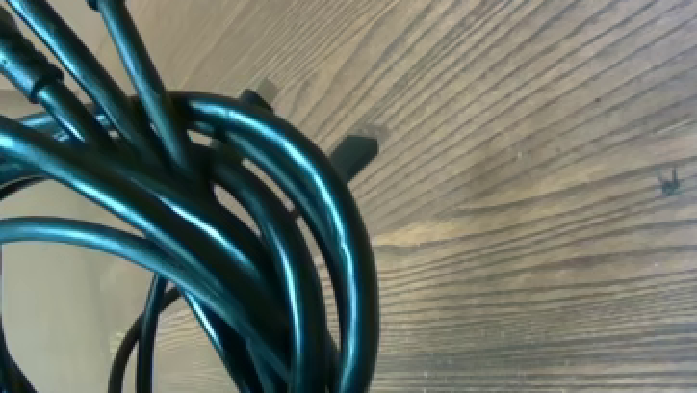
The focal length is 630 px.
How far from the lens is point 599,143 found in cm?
27.0

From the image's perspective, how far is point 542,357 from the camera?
0.297 metres

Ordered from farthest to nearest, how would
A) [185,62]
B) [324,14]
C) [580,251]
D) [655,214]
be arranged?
[185,62] → [324,14] → [580,251] → [655,214]

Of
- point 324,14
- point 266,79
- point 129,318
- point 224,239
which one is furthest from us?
point 129,318

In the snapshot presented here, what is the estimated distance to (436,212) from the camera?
346 millimetres

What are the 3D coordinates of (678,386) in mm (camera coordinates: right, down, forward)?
(126, 73, 249)

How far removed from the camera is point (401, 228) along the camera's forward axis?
0.368m

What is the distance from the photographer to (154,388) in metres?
0.754

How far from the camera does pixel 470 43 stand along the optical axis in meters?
0.319

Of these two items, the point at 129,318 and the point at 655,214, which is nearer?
the point at 655,214

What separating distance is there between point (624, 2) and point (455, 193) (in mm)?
117

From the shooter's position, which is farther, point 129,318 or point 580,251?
point 129,318

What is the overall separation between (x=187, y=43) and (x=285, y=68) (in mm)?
180

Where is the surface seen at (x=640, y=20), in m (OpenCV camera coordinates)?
(0.110, -0.066, 0.254)

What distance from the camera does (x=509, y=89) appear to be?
303 millimetres

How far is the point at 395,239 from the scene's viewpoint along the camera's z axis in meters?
0.373

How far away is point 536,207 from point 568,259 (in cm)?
2.8

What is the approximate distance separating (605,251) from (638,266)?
15mm

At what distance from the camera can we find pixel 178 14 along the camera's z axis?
23.66 inches

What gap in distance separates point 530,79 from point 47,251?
0.838 metres

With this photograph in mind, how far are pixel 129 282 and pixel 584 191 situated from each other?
2.186ft

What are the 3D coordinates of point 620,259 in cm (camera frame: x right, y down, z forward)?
(10.9, 2.6, 26.5)

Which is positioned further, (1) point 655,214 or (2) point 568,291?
(2) point 568,291
